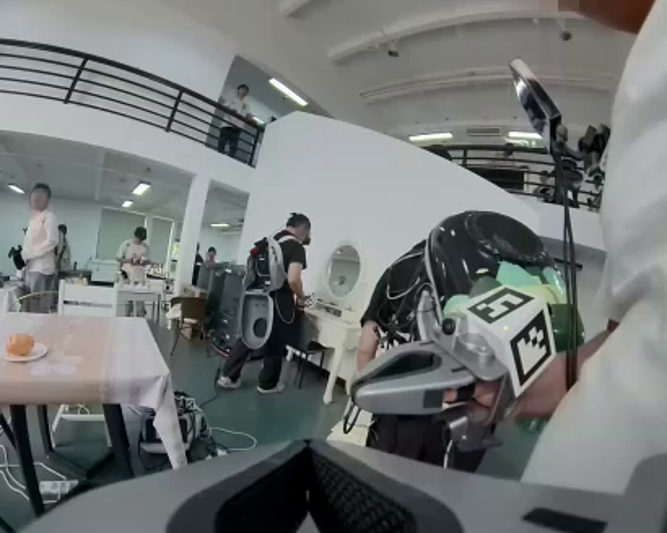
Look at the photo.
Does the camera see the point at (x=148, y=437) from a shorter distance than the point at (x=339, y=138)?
Yes
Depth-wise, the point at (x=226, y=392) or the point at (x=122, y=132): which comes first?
point at (x=226, y=392)
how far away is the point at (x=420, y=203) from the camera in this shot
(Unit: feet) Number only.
8.1
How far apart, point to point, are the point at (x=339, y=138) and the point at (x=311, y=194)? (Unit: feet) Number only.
2.7
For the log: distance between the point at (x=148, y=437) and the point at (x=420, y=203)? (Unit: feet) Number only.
9.6
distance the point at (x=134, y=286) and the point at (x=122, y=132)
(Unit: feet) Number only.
7.2
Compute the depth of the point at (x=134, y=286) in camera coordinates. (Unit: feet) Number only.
9.6
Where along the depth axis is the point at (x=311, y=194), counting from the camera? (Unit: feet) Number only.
10.8
